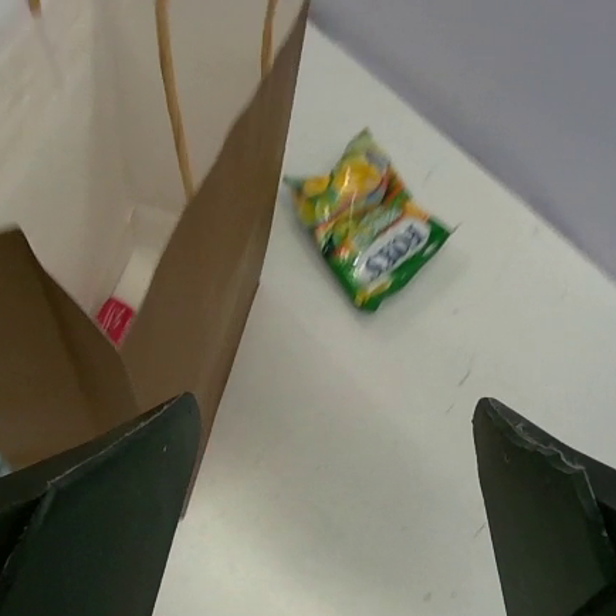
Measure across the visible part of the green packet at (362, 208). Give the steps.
True size ~ 12.2 cm
Edge pixels: (335, 166), (410, 280)
Apparent size = sqrt((410 - 335)**2 + (280 - 166)**2) = 136 px
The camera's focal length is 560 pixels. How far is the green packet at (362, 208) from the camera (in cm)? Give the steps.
Distance from the camera = focal length * true size / apparent size = 560 * 12.2 / 136 = 50.2 cm
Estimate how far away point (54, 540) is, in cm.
8.0
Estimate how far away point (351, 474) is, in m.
0.444
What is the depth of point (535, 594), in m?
0.100
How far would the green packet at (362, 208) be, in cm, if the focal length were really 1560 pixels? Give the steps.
Distance from the camera = focal length * true size / apparent size = 1560 * 12.2 / 136 = 139.9 cm
